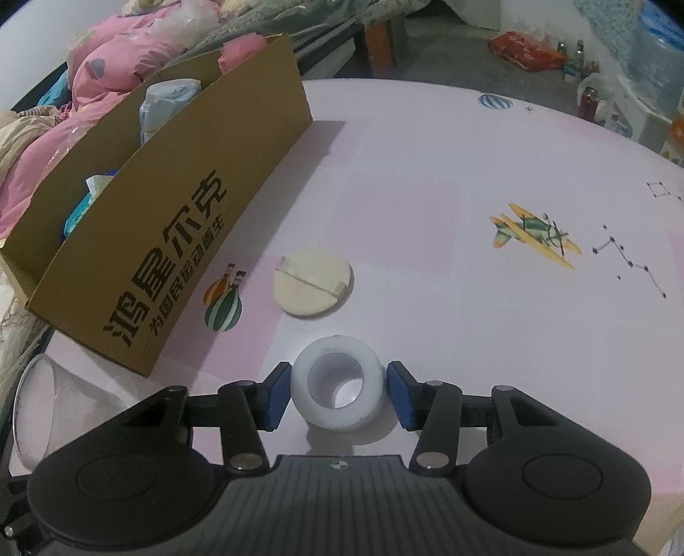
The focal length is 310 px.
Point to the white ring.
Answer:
[336,383]

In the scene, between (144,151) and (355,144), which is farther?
(355,144)

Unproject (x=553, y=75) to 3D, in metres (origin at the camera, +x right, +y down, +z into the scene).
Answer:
(1.175, -1.198, 1.146)

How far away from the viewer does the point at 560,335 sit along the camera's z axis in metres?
0.153

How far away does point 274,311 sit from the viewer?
0.202 metres

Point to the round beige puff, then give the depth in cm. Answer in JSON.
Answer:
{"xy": [314, 280], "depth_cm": 20.3}

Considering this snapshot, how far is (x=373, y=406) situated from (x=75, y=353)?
29.1 centimetres

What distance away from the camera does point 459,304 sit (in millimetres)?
177

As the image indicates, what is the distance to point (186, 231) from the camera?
204mm

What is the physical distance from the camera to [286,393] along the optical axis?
0.117 m

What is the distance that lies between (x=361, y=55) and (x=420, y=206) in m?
1.161

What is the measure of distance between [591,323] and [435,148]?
0.191m

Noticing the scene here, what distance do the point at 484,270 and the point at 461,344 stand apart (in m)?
0.051

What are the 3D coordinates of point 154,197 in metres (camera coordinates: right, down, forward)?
(-0.116, -0.060, 0.169)

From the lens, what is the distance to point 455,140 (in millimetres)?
254

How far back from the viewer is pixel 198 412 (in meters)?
0.079

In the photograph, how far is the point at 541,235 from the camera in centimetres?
18.7

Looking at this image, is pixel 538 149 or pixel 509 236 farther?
pixel 538 149

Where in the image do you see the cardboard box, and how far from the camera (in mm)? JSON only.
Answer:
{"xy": [180, 240], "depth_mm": 200}

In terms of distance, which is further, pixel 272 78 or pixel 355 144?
pixel 355 144
